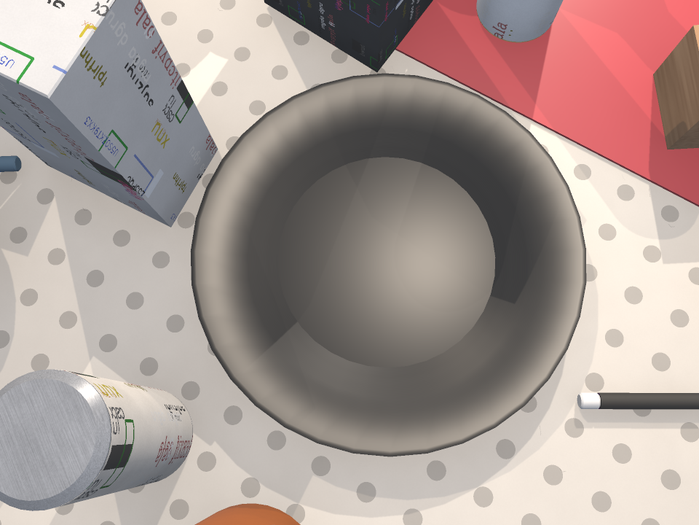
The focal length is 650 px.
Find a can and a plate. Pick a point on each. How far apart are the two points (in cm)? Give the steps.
Can: pixel (85, 437), depth ~ 24.6 cm
Plate: pixel (388, 265), depth ~ 39.5 cm
Offset across the image ~ 14.1 cm
Depth offset = 39.5 - 24.6 = 14.9 cm
Total distance = sqrt(offset across the image**2 + depth offset**2) = sqrt(14.1**2 + 14.9**2) = 20.5 cm
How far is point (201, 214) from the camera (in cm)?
38.7
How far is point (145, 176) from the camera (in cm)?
34.6
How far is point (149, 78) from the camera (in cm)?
30.7
